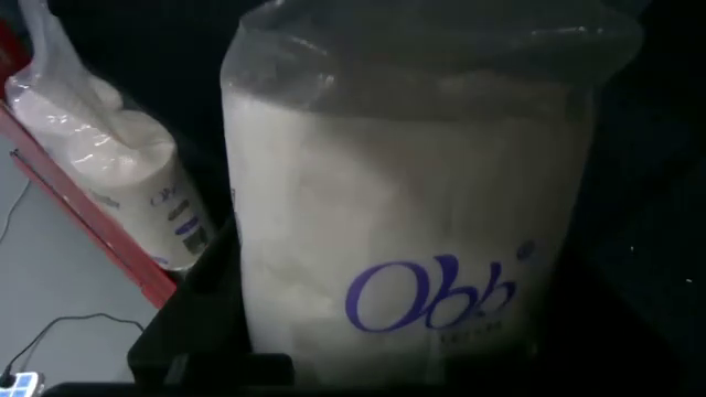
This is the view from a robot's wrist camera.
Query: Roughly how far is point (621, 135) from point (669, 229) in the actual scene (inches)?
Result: 3.9 inches
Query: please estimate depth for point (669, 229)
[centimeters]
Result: 32.5 centimeters
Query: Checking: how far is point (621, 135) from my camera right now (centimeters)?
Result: 31.4 centimeters
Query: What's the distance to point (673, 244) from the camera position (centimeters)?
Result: 32.7 centimeters
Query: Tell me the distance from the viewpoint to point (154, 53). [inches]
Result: 22.6 inches
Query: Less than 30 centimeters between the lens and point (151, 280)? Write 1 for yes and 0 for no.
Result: 0
